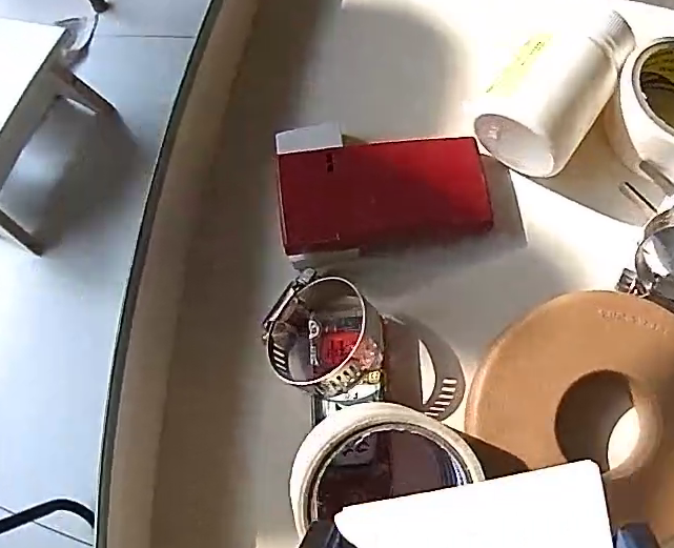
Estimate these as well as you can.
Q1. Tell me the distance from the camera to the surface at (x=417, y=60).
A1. ~0.242 meters

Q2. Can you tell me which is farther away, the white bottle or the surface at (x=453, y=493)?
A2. The white bottle

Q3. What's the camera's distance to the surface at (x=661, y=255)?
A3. ~0.186 meters

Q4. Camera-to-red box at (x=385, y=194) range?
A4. ~0.206 meters

